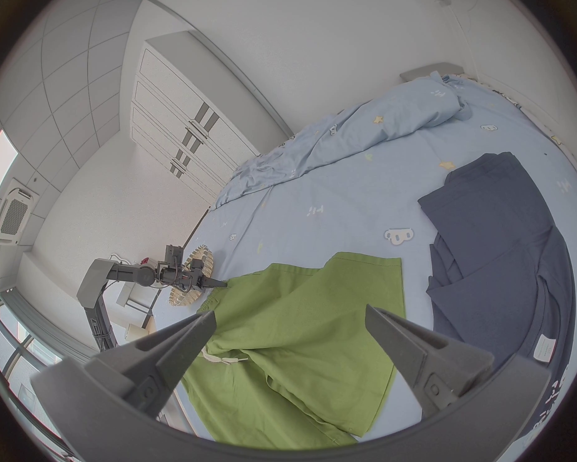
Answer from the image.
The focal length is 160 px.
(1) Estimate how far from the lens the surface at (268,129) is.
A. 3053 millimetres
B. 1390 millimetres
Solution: B
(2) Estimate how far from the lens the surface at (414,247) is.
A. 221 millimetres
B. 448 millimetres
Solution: A
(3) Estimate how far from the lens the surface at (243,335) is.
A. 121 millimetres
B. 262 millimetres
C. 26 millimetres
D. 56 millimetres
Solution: B
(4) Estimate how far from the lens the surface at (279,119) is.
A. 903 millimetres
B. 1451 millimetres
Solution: B
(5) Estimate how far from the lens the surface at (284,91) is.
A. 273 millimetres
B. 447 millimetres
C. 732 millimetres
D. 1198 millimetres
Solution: D
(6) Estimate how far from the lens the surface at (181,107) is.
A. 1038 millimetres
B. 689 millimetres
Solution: A
